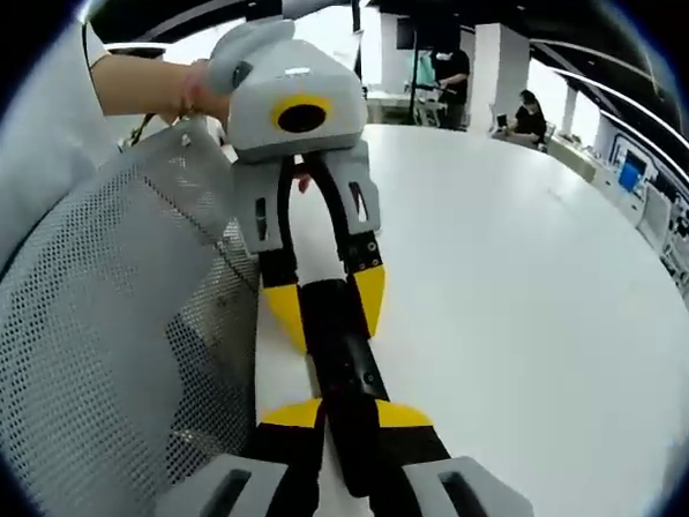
(1) Tell me whether the remote control seen at x=341, y=358 is closer to the camera than the spot at pixel x=461, y=332.
A. Yes B. No
Solution: A.
(2) Using depth, how far is the remote control seen at x=341, y=358 from the spot at pixel x=261, y=360?
A. 83 millimetres B. 58 millimetres C. 120 millimetres
Solution: B.
(3) From the camera, how far is the spot at pixel x=261, y=360?
A. 150 millimetres B. 256 millimetres
Solution: A.
(4) For this image, determine the depth of the spot at pixel x=440, y=164.
A. 1748 millimetres B. 674 millimetres C. 418 millimetres D. 1085 millimetres
Solution: C.
(5) Verify: the spot at pixel x=480, y=368 has smaller depth from the camera than the spot at pixel x=327, y=452.
A. Yes B. No
Solution: B.
(6) Could you check which is nearer to the camera, the spot at pixel x=479, y=118 or the spot at pixel x=449, y=110?
A. the spot at pixel x=449, y=110 B. the spot at pixel x=479, y=118
Solution: A.
